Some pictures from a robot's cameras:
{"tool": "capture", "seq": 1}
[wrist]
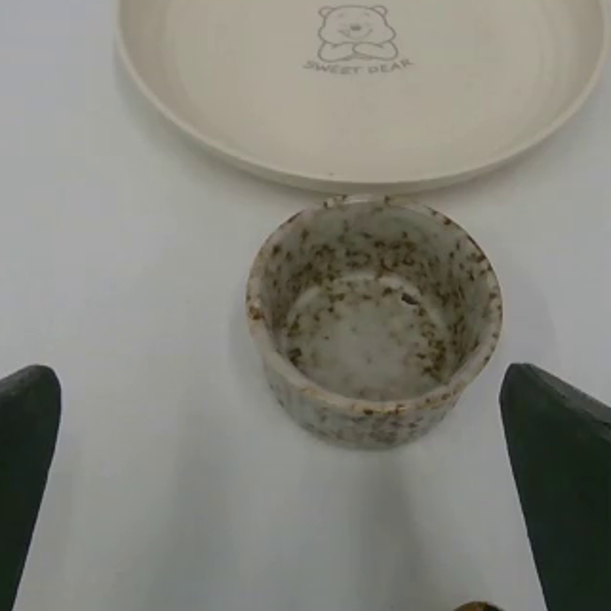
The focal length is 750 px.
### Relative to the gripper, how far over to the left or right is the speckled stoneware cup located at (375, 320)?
Right by 1.1 in

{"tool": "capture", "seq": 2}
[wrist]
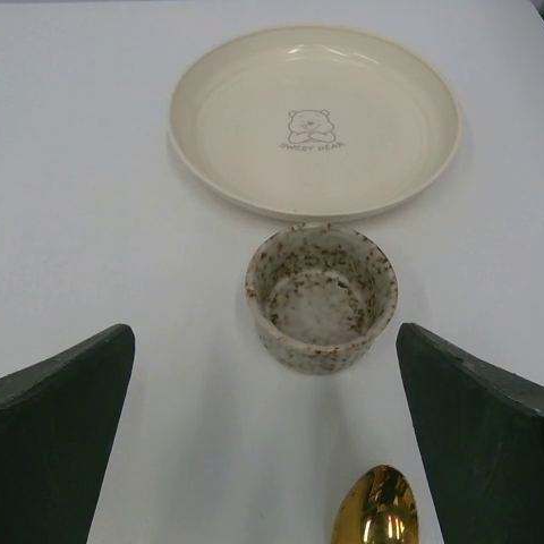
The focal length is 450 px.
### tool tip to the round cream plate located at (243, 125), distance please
8.7 in

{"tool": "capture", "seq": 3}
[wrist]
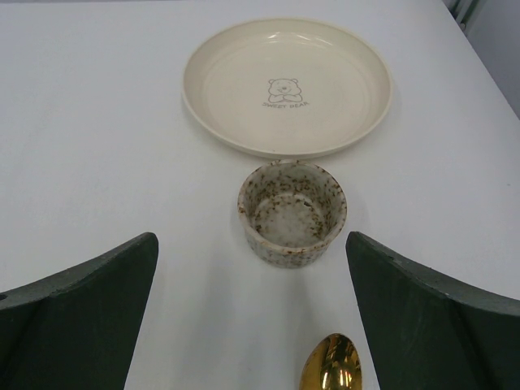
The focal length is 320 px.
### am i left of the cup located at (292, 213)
Yep

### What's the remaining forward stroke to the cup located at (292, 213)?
2.6 in

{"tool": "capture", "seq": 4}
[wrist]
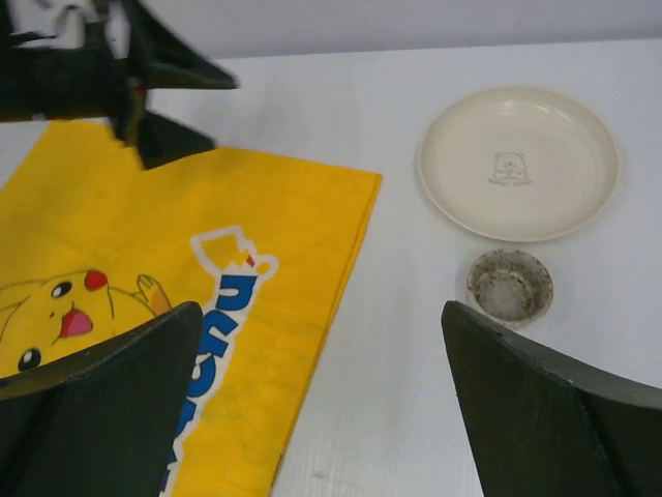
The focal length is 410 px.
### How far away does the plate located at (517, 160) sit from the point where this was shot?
17.5 in

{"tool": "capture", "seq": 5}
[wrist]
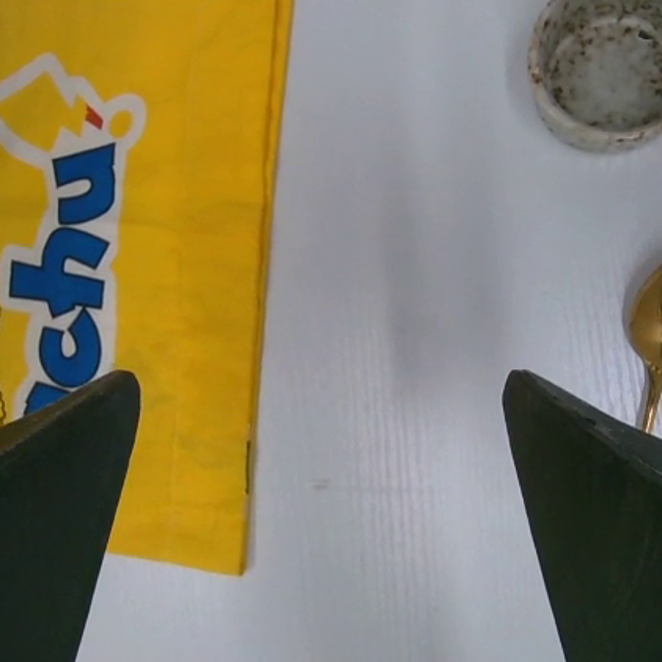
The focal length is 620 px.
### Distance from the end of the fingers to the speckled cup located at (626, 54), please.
8.6 in

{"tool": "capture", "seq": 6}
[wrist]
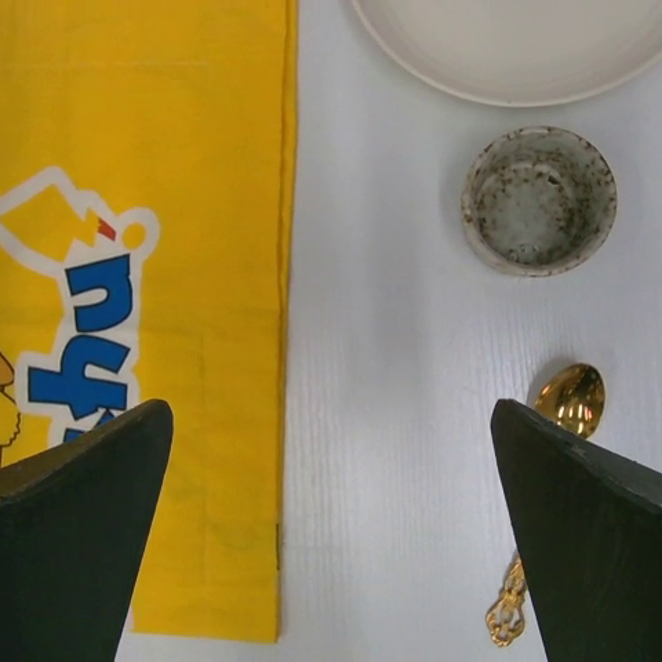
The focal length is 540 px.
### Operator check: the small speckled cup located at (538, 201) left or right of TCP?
Right

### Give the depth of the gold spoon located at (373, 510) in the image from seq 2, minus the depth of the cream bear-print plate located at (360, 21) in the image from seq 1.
-6.2 in

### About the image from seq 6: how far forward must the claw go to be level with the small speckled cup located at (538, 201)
6.2 in

